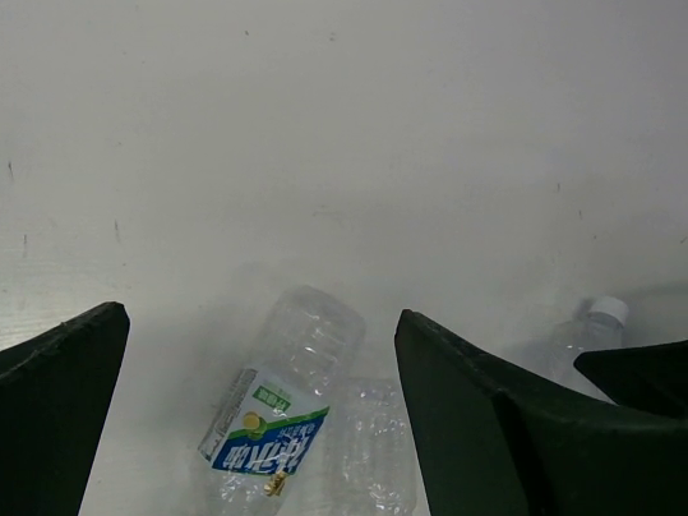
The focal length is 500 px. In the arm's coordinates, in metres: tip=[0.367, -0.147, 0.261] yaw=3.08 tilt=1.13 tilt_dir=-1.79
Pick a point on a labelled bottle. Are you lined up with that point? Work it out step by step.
Labelled bottle: pixel (278, 411)
Where the gripper would land, going straight down: (171, 348)
Gap right in the picture ≈ 0.065 m
Gap up in the picture ≈ -0.042 m
Picture right, in the arm's axes = (cos(yaw), sin(yaw)) = (cos(3.08), sin(3.08)) = (-0.998, 0.062)
Picture up, in the arm's axes = (-sin(yaw), cos(yaw)) = (-0.062, -0.998)
Move = gap right × picture right + gap up × picture up = 0.065 × (-0.998, 0.062) + (-0.042) × (-0.062, -0.998) = (-0.062, 0.046) m
New position = tip + move = (0.367, -0.147) + (-0.062, 0.046) = (0.305, -0.101) m
Distance to move = √((-0.062)² + 0.046²) = 0.077 m
Lined up (within 0.02 m)? 0.077 ≥ 0.02, so no
